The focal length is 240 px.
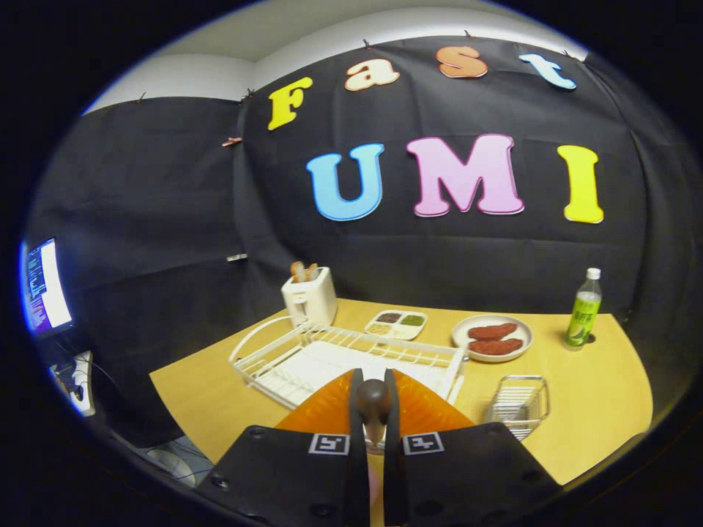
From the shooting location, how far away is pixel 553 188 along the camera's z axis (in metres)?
0.503

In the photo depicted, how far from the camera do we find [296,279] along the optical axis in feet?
2.225

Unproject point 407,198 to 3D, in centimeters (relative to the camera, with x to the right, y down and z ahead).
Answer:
(17.5, -24.1, 73.0)

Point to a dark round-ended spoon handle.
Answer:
[373, 399]

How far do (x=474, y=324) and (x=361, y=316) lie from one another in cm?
34.0

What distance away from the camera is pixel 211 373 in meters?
0.485

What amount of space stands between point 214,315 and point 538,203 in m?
1.311

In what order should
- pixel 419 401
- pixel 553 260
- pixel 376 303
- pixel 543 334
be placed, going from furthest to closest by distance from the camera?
1. pixel 376 303
2. pixel 553 260
3. pixel 543 334
4. pixel 419 401

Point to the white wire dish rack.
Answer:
[283,350]

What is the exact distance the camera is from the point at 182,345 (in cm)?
77.0

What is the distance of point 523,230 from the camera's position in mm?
581

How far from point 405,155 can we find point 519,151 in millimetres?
377

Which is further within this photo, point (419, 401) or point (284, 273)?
point (284, 273)

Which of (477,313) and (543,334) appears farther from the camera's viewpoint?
(477,313)

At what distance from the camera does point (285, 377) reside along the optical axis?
44.8cm

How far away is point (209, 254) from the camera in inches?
36.11

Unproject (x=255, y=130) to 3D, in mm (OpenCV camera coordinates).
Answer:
(-507, -774, 972)

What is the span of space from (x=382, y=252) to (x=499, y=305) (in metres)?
0.449

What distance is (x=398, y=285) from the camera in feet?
2.667
